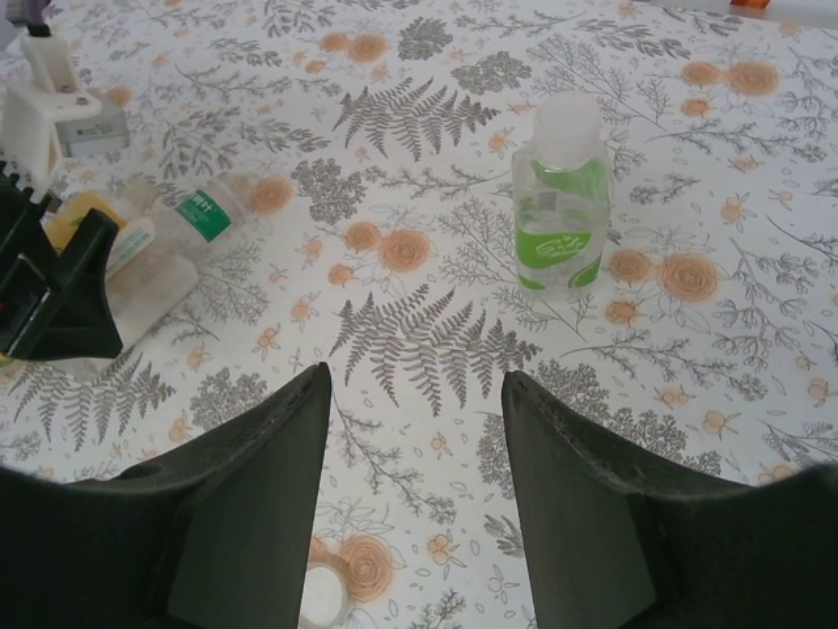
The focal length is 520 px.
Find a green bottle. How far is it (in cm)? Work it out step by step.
Pixel: (561, 197)
Edges: (514, 192), (609, 189)
Apparent span = sqrt((609 - 514)^2 + (192 - 189)^2) = 95 px
Actual span: about 5.3 cm
Depth = focal length * actual span / apparent span = 520 * 5.3 / 95 = 29.0 cm
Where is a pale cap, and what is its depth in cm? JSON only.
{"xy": [321, 598], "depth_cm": 33.1}
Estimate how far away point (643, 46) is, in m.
0.471
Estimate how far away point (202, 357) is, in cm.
41.9
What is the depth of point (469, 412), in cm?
36.3
